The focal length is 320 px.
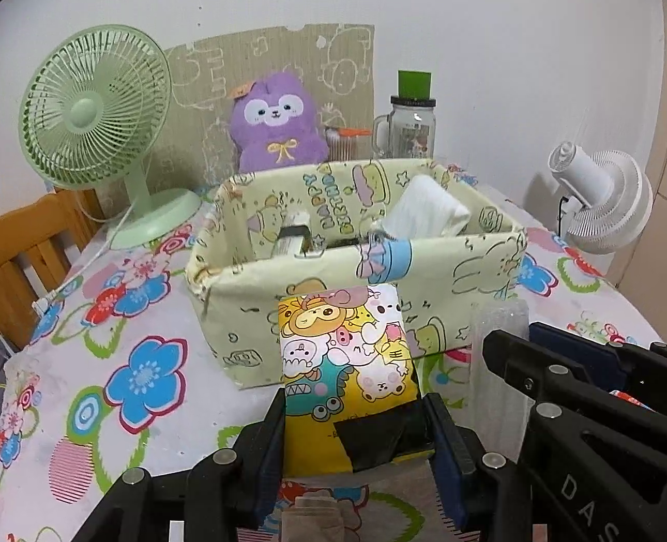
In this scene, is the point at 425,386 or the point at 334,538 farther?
the point at 425,386

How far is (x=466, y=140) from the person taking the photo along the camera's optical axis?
615 millimetres

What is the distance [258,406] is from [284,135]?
374 mm

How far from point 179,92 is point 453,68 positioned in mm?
513

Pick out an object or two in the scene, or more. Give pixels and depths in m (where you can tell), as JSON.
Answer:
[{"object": "box", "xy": [456, 285], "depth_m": 0.170}, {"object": "jar", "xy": [410, 127], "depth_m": 0.450}, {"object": "green fan", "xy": [94, 114]}, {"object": "white packet", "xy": [428, 210], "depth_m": 0.231}, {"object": "purple plush", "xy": [278, 124], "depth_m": 0.430}, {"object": "yellow cartoon-print pack", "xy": [348, 367], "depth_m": 0.105}]

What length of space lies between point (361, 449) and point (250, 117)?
1.545 feet

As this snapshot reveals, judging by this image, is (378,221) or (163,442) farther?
(378,221)

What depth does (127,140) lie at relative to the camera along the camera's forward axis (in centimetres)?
30.0

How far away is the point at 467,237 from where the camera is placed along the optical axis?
0.157m

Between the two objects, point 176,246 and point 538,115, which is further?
point 538,115

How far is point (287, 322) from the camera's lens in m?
0.120

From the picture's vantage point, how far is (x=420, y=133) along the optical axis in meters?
0.452

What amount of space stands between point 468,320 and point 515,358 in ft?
0.325

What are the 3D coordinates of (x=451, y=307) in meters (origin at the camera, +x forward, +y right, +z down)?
(0.181, 0.071, 0.021)

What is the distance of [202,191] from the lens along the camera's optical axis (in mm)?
530

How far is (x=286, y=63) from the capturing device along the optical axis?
467 millimetres

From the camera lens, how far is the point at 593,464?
0.036m

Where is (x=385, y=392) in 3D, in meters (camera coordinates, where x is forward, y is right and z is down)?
(0.098, 0.017, 0.040)
